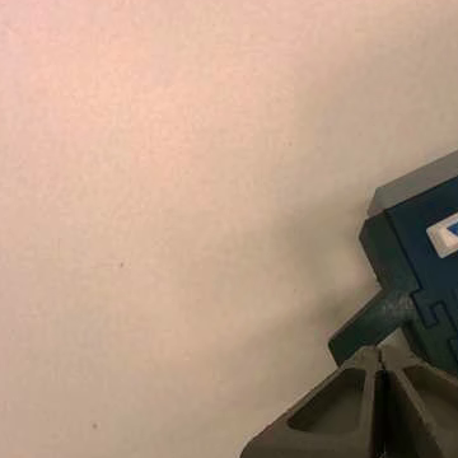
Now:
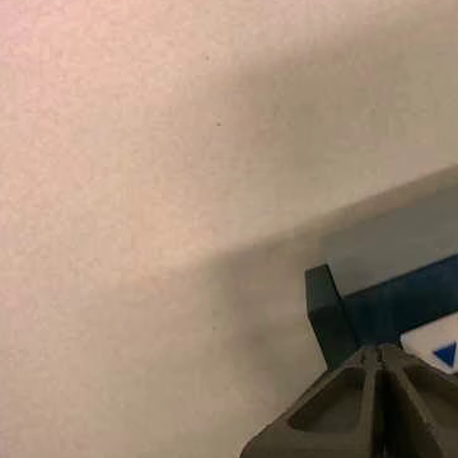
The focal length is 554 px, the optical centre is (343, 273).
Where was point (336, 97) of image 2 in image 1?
[371, 117]
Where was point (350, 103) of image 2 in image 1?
[381, 120]
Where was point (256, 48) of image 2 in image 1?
[314, 91]
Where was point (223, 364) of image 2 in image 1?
[303, 316]
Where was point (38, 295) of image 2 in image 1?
[170, 273]
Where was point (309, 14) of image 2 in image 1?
[348, 65]
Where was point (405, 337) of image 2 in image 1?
[430, 229]
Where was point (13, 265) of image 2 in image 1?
[152, 253]
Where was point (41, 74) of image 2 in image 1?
[172, 122]
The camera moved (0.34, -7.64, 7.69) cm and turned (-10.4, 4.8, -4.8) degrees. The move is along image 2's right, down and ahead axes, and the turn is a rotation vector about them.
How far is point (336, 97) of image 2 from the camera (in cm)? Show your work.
Match in image 1: (371, 117)
Lens distortion: small
Corrected for the turn = (371, 117) rotated by (10.4, -4.8, 4.8) degrees = (343, 3)
Parallax in y = 3 - 97 = -94 px
Pixels from centre = 3 - 273 = -270 px
Depth = (focal length × move down - pixels from centre × move ahead) / parallax = (554 × (-7.64) - (-270) × 7.69) / (-94) = (-4232.56 - (-2076.3)) / (-94) = -2156.26 / (-94) = 22.9 cm
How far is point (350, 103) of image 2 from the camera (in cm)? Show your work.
Match in image 1: (381, 120)
Lens distortion: small
Corrected for the turn = (381, 120) rotated by (10.4, -4.8, 4.8) degrees = (353, 8)
Parallax in y = 8 - 103 = -95 px
Pixels from centre = 8 - 273 = -265 px
Depth = (focal length × move down - pixels from centre × move ahead) / parallax = (554 × (-7.64) - (-265) × 7.69) / (-95) = (-4232.56 - (-2037.85)) / (-95) = -2194.71 / (-95) = 23.1 cm
